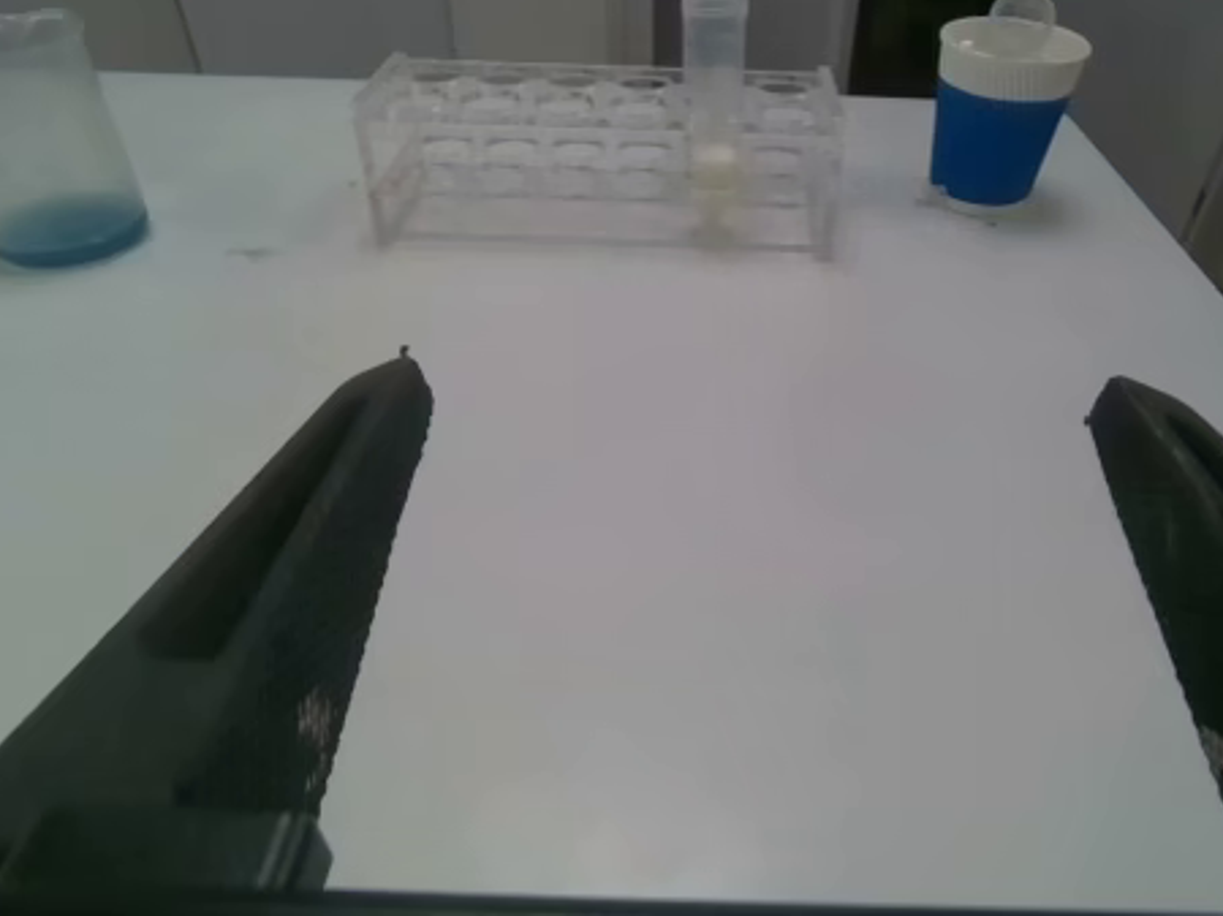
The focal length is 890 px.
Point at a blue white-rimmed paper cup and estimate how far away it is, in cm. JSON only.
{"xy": [1004, 96], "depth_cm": 45.5}
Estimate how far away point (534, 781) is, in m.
0.238
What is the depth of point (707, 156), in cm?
43.8
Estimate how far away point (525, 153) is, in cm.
44.6
